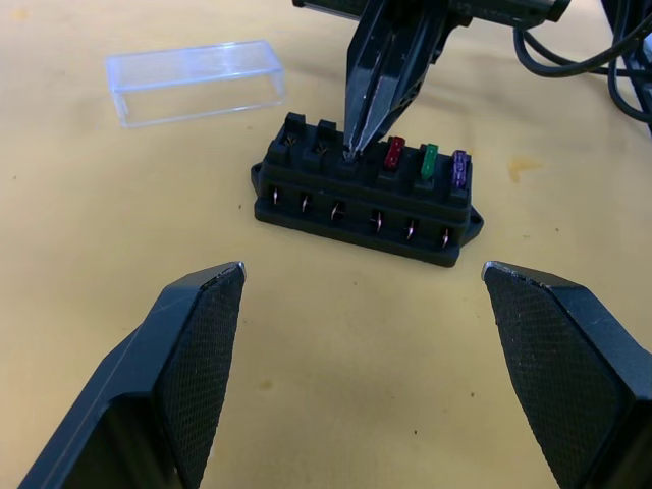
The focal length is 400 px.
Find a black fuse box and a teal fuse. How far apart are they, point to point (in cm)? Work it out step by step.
Black fuse box: at (374, 203), depth ≈ 18.1 cm
Teal fuse: at (431, 150), depth ≈ 18.1 cm
Offset in the image plane ≈ 3.5 cm
Depth offset = 18.1 - 18.1 = 0.0 cm
Distance = √(offset in the image plane² + depth offset²) = √(3.5² + 0.0²) = 3.5 cm
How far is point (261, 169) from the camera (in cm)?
18.6
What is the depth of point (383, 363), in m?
0.157
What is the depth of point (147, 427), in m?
0.058
